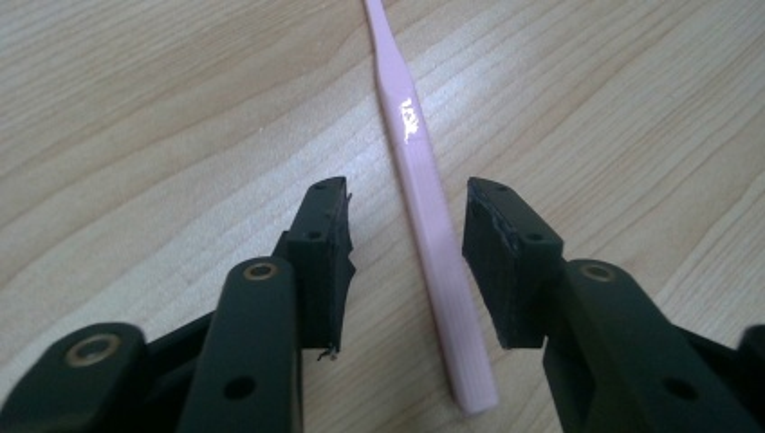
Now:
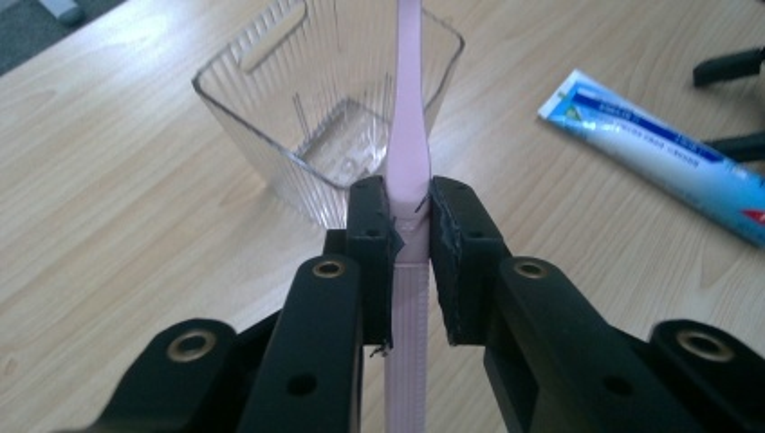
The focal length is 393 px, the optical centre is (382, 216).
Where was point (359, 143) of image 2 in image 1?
out of view
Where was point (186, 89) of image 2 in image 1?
out of view
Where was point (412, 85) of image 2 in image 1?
moved
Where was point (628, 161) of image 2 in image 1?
out of view
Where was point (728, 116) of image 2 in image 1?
out of view
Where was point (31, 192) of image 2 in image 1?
out of view
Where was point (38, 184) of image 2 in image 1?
out of view
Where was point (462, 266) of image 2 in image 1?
on the gripper
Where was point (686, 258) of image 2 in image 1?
out of view
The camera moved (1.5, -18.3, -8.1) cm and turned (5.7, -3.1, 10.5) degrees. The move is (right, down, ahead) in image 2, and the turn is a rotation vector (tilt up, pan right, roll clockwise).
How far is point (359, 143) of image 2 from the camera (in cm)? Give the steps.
Same point in image 1: out of view, so can't triangulate
Depth by eye ~ 30.1 cm
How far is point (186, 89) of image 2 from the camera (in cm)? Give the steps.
Same point in image 1: out of view, so can't triangulate
Depth by eye ~ 31.3 cm
